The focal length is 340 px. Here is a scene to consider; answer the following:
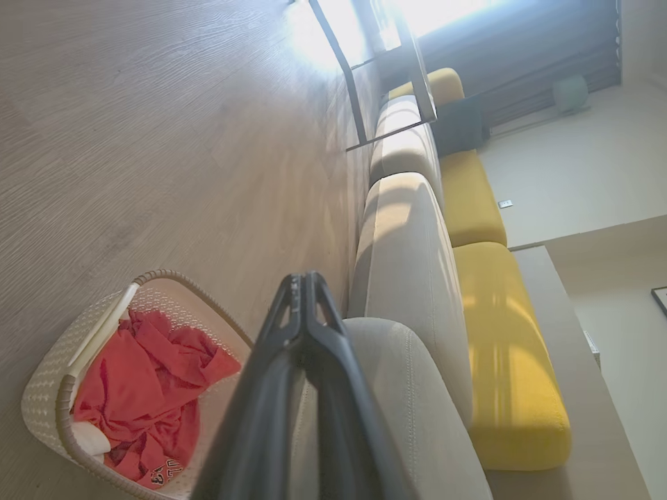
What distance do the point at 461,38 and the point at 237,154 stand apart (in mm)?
3431

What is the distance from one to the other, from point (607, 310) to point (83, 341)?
2.946 meters

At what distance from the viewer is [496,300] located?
170.8 cm

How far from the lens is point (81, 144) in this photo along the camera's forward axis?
499 mm

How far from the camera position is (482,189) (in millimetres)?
2456

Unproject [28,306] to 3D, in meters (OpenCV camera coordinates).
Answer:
(-0.380, 0.071, 0.391)

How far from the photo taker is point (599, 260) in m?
2.583

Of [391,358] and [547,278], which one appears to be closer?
[391,358]

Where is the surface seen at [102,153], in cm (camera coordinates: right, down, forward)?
(-38.4, -16.0, 52.9)

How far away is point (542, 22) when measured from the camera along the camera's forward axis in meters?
3.169

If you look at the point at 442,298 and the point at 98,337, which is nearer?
the point at 98,337

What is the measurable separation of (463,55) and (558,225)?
201.2 centimetres

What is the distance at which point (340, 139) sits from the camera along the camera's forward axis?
1.712 meters

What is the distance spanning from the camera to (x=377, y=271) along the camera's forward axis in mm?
1300

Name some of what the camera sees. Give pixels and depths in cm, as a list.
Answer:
- laundry basket [46,389]: 31.3 cm

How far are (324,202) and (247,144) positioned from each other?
472 mm

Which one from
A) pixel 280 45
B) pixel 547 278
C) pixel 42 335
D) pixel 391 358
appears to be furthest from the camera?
pixel 547 278

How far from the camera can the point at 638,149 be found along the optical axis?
280.0cm
